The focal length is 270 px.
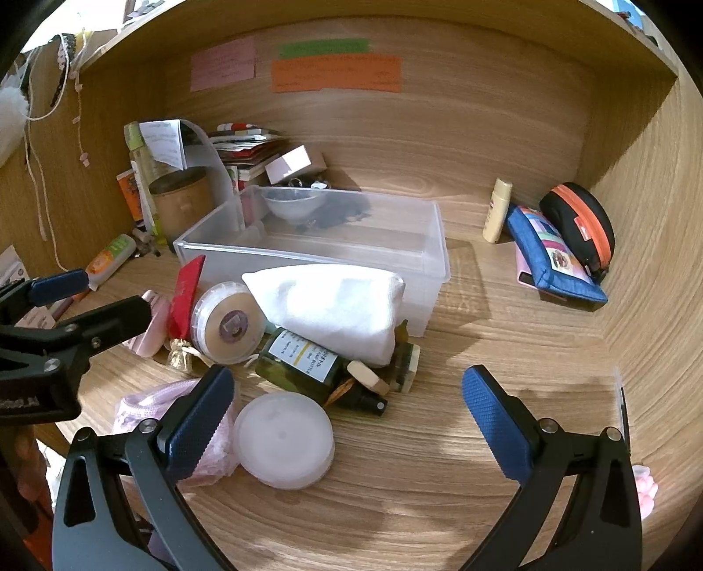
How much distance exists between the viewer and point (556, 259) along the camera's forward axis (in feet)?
0.81

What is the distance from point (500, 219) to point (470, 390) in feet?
1.12

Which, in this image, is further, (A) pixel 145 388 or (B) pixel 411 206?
(B) pixel 411 206

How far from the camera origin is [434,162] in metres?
0.37

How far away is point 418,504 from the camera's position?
0.13m

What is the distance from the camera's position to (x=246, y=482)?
0.14 metres

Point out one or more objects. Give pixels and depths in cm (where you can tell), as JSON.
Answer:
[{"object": "cream tube", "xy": [496, 211], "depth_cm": 34.6}, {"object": "black-orange case", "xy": [579, 229]}, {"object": "white round lid", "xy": [283, 439], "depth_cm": 14.2}, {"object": "blue pouch", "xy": [553, 259], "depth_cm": 24.6}, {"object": "white pouch", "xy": [333, 307], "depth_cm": 16.9}, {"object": "dark green bottle", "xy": [303, 366], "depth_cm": 16.9}]

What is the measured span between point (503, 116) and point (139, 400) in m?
0.55

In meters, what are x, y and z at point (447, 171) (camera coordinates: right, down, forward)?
(0.158, -0.190, 0.377)

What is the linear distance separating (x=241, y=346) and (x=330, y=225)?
0.693 ft

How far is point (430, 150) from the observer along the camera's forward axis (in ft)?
1.19

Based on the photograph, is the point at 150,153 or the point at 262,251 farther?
the point at 150,153

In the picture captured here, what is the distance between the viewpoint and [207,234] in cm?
27.2

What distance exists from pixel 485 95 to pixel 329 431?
17.67 inches

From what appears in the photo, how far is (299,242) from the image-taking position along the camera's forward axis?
14.49 inches

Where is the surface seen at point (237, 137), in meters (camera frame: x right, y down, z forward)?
(-0.164, -0.234, 0.336)

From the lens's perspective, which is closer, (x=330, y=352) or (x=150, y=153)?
(x=330, y=352)

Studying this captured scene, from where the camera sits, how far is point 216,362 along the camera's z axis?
0.19 m
